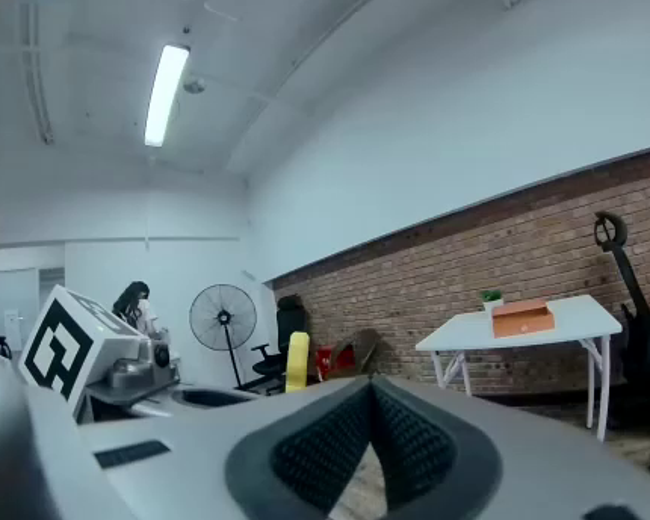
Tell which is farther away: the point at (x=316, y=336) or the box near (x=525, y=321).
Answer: point at (x=316, y=336)
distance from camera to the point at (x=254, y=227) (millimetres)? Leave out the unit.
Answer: 3586
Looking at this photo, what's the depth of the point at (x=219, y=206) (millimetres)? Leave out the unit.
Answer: 3457
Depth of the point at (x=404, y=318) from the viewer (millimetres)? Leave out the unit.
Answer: 1796
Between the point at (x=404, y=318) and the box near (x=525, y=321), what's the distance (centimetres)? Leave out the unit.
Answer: 118.7
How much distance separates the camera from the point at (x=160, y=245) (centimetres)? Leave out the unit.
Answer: 280.2
